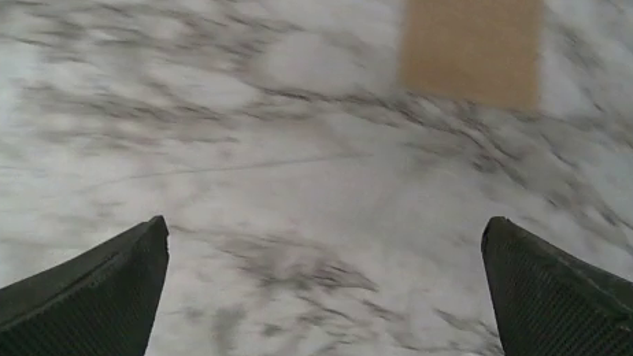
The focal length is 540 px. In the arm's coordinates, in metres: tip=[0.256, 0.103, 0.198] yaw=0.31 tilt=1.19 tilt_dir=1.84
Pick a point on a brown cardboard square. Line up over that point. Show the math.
Brown cardboard square: pixel (474, 11)
Going straight down, the gripper lands at: (290, 295)
Error right in the picture ≈ 0.125 m
Error up in the picture ≈ 0.197 m
Picture right, in the arm's axes = (cos(yaw), sin(yaw)) = (cos(0.31), sin(0.31)) = (0.952, 0.305)
Picture up, in the arm's axes = (-sin(yaw), cos(yaw)) = (-0.305, 0.952)
Move = error right * picture right + error up * picture up = 0.125 * (0.952, 0.305) + 0.197 * (-0.305, 0.952) = (0.059, 0.226) m
New position = tip + move = (0.256, 0.103) + (0.059, 0.226) = (0.315, 0.329) m
Distance to move = sqrt(0.059^2 + 0.226^2) = 0.234 m
Lined up already (within 0.02 m)? 0.234 >= 0.02, so no
